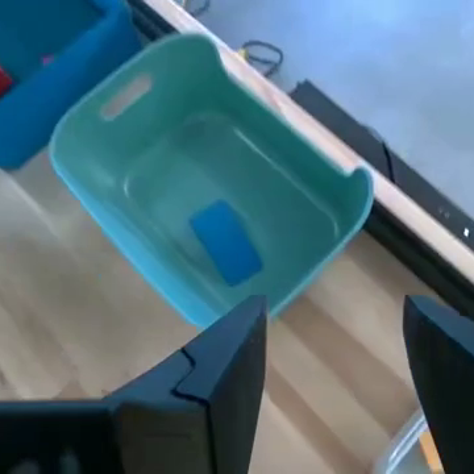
To pick up the blue block, how wide is it across?
Something like 3.5 cm.
What depth would a depth sensor at the camera report for the blue block?
It's 33.9 cm away.
I'm curious how long the blue block is.
It's 6.8 cm long.
